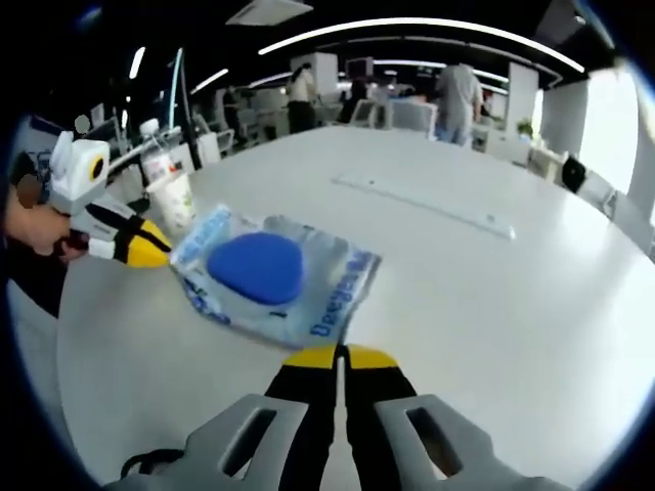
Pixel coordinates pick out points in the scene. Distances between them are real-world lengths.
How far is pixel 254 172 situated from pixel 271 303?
1.199 feet

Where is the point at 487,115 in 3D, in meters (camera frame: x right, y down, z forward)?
(3.199, -2.874, 3.143)

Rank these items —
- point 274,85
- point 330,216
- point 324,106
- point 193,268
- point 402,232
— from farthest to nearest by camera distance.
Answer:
1. point 274,85
2. point 324,106
3. point 330,216
4. point 402,232
5. point 193,268

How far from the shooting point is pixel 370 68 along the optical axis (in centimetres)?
232.1

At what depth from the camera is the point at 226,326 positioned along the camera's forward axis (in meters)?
0.15

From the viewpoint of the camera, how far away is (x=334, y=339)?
0.462 ft

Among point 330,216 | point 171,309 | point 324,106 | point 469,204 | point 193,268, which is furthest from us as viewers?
point 324,106

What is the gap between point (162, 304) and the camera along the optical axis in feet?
0.53

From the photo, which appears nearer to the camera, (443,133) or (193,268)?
(193,268)

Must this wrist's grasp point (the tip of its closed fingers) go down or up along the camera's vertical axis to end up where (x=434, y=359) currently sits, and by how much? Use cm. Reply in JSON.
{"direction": "down", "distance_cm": 2.0}

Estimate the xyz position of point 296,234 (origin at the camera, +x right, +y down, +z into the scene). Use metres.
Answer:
(-0.042, -0.015, 0.218)

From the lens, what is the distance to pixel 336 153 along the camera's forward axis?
496 mm

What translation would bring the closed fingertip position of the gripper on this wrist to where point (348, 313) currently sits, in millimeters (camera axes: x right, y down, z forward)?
(-4, -9, 24)

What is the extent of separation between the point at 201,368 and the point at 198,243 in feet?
0.48

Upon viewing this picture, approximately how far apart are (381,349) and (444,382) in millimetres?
51

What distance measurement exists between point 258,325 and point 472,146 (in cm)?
324.9

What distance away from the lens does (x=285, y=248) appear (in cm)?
20.2

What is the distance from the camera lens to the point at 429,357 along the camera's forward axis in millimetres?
127

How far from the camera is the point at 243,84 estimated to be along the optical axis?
150.55 inches

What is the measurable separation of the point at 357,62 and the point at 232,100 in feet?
9.81

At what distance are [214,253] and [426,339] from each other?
0.692 feet

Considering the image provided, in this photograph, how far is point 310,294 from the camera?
16.3cm

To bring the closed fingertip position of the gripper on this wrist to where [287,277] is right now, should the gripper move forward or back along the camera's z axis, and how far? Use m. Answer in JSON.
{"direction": "forward", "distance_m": 0.046}

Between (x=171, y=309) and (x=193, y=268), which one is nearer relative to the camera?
(x=171, y=309)

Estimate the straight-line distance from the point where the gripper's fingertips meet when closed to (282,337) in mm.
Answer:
51

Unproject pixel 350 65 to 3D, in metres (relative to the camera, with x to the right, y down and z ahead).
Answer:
(0.194, -2.842, 2.470)

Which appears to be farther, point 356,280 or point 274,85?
point 274,85
